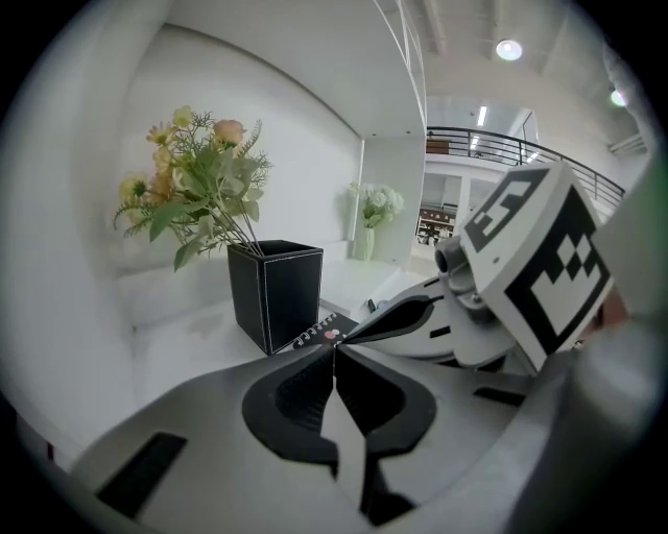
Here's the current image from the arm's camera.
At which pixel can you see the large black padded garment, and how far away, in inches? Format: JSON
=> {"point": null, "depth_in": null}
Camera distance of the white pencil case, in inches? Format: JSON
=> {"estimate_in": null}
